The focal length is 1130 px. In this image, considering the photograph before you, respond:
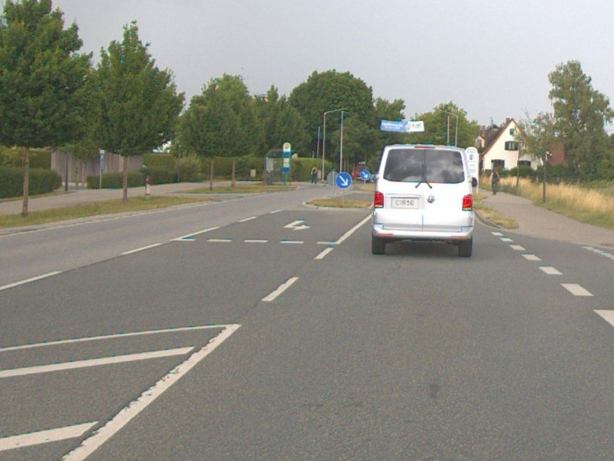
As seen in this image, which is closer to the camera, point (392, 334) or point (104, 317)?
point (392, 334)

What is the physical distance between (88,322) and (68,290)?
302cm

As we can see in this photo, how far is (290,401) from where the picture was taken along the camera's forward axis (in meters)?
7.44

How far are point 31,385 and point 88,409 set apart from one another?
106 cm

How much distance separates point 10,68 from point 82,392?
31.3 meters

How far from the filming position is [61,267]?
17.4 meters

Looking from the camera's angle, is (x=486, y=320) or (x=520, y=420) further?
(x=486, y=320)

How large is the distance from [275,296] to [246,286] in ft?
3.75

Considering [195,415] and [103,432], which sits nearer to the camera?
[103,432]

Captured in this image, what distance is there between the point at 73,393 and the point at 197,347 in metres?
2.06

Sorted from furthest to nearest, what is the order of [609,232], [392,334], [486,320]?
[609,232]
[486,320]
[392,334]

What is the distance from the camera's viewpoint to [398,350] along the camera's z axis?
378 inches

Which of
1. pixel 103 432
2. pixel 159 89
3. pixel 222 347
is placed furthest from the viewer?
pixel 159 89

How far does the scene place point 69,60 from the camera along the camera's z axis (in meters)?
38.0

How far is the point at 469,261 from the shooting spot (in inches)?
762

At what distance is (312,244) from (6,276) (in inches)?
305

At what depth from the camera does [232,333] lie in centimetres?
1061

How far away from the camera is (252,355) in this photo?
30.8ft

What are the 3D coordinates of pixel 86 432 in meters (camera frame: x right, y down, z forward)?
(-1.24, 1.09, 6.69)

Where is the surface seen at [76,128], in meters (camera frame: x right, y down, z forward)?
(-7.55, -3.21, 38.28)

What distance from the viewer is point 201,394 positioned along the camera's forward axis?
7759mm

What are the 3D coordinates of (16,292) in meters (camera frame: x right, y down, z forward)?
(-3.41, 0.68, 13.94)

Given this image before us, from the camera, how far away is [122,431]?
6728mm
